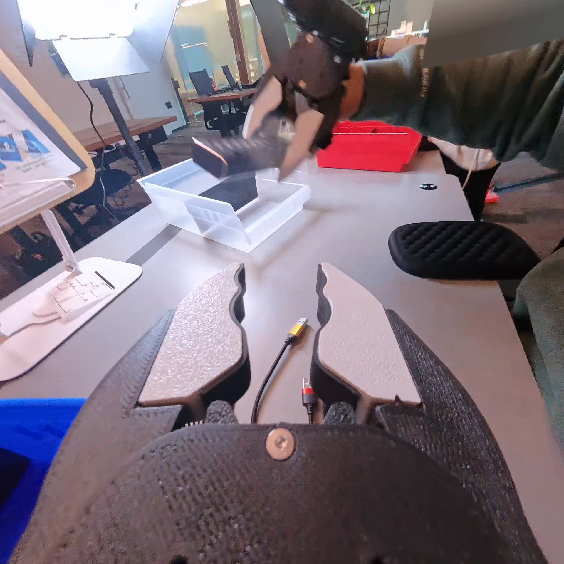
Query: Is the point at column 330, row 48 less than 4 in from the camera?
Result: No.
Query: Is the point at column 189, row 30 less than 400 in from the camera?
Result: Yes.
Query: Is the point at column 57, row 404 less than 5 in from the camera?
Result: No.
